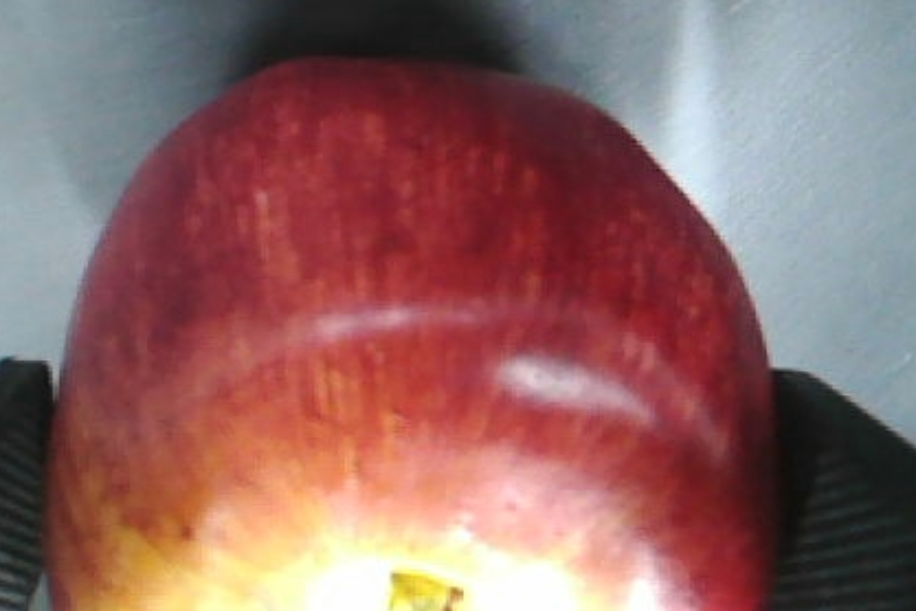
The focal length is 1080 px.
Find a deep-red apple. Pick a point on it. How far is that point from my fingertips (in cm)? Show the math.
Where the fingertips would meet: at (409, 447), depth ≈ 12.0 cm
Deep-red apple: at (414, 460), depth ≈ 8.5 cm
Ahead = object depth - fingertip depth = 8.5 - 12.0 = -3.5 cm
Right of the fingertips ≈ 0.0 cm
Down from the fingertips ≈ -0.8 cm
Total distance = sqrt(ahead^2 + right^2 + down^2) = sqrt((-3.5)^2 + 0.0^2 + (-0.8)^2) = 3.6 cm
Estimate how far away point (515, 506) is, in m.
0.09
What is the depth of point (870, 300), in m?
0.17
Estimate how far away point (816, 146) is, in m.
0.16
